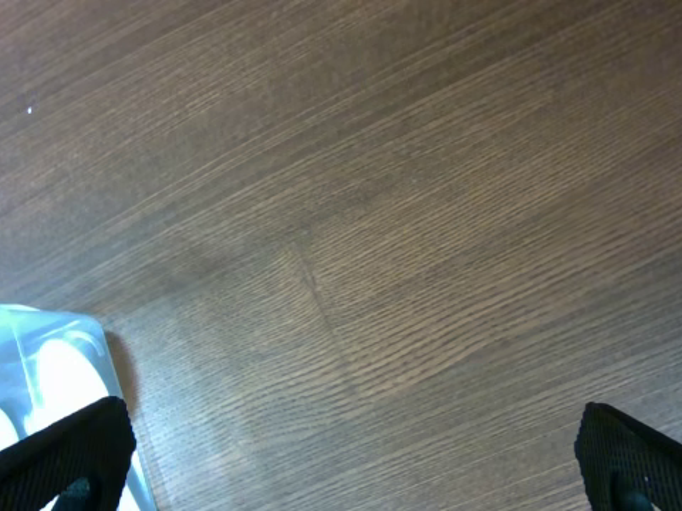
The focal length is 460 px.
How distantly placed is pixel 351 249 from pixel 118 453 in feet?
0.600

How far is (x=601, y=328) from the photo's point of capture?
0.228 m

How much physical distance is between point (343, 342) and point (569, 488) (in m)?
0.134

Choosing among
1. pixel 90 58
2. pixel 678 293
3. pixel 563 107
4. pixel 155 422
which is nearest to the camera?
pixel 678 293

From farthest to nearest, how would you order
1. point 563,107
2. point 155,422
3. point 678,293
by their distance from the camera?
point 155,422, point 563,107, point 678,293

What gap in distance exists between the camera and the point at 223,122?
0.292 metres

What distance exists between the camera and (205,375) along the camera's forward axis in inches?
10.68

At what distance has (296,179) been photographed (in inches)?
10.85

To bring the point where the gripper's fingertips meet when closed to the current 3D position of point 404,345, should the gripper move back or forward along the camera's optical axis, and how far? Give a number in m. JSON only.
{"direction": "forward", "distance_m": 0.154}

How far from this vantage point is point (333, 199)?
0.882 feet

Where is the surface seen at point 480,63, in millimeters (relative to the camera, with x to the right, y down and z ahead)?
(80, -110, 261)

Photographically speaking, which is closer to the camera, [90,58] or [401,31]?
[401,31]

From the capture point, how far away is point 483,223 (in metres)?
0.248

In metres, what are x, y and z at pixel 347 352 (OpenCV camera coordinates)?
(0.004, 0.054, 0.255)

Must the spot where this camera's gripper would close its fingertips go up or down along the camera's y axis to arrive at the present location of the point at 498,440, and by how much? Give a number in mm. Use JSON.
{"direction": "down", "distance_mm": 60}

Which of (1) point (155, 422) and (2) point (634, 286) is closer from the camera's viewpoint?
(2) point (634, 286)

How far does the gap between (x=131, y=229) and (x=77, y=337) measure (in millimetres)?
72

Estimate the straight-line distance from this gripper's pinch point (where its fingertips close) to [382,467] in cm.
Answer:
16.8

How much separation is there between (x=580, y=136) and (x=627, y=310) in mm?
94

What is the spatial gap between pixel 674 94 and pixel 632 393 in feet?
0.515

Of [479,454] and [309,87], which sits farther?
[309,87]

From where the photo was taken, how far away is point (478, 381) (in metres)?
0.238

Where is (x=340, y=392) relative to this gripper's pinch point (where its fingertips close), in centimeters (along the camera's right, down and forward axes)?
(-0.3, 4.1, 15.8)

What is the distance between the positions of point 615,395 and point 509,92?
169 mm

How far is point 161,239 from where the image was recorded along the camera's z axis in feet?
0.951

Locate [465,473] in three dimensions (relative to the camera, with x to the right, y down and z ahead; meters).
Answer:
(0.064, 0.111, 0.233)

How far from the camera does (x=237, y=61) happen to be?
0.296 meters
